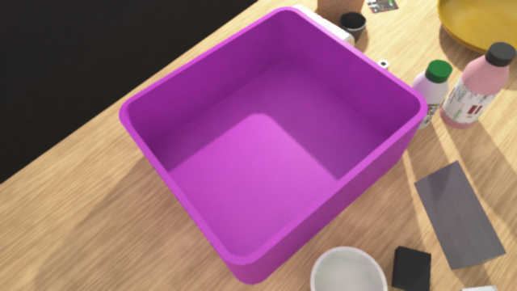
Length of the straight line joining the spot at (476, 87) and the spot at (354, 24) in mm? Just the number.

251

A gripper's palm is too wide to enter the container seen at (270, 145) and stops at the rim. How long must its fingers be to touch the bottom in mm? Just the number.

105

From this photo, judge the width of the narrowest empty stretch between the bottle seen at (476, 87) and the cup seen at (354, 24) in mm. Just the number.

177

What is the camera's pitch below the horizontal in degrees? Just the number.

59

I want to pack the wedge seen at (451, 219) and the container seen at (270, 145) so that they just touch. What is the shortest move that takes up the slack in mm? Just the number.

35

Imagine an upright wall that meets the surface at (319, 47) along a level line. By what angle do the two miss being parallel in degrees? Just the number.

0

